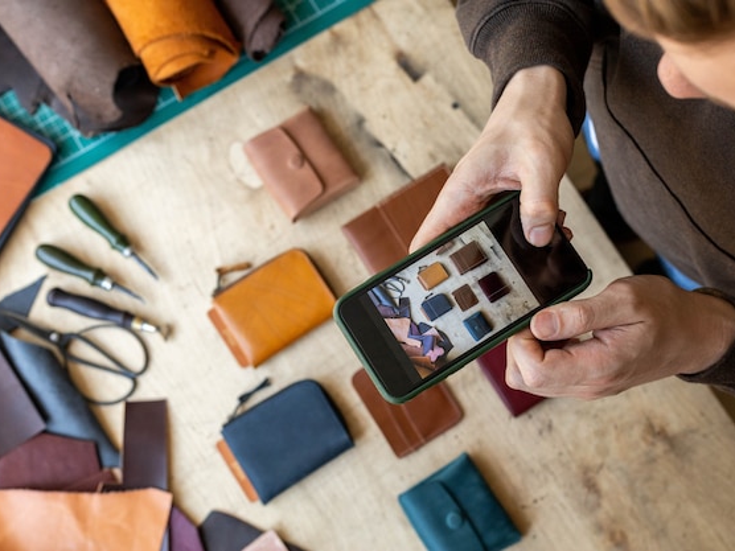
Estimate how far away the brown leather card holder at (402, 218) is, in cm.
83.8
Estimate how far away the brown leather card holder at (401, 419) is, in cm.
81.2
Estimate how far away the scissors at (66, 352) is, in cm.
86.2
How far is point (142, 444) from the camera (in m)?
0.831
